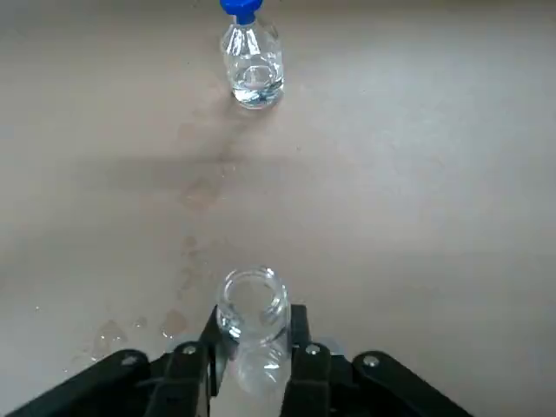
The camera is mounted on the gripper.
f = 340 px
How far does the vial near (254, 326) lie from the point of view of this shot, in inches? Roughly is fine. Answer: The camera is 5 in from the vial near (254, 326).
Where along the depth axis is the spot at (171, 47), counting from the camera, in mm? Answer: Roughly 413 mm.
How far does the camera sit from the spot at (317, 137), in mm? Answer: Close to 336 mm.
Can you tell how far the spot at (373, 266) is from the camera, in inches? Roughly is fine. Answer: Roughly 11 in from the viewpoint.
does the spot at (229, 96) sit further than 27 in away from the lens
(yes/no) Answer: no
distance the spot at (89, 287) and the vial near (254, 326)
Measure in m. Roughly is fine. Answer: Close to 0.23 m.
